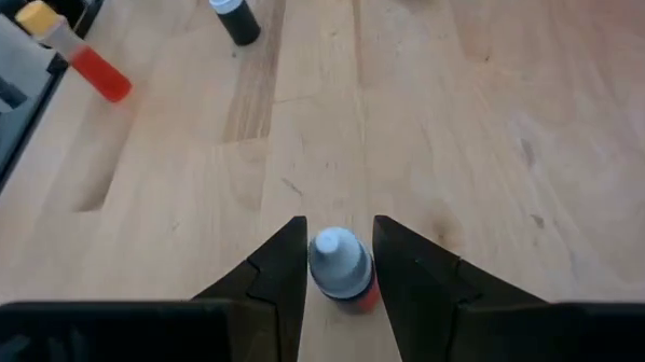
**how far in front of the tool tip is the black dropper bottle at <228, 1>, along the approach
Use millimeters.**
The black dropper bottle at <228, 1> is 120 millimeters ahead.

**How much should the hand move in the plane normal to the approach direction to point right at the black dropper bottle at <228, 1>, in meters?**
The alignment correction needed for the black dropper bottle at <228, 1> in the gripper's own frame is 0.054 meters to the left and 0.075 meters up.

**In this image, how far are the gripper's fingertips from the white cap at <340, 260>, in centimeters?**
Roughly 1.6 centimeters.

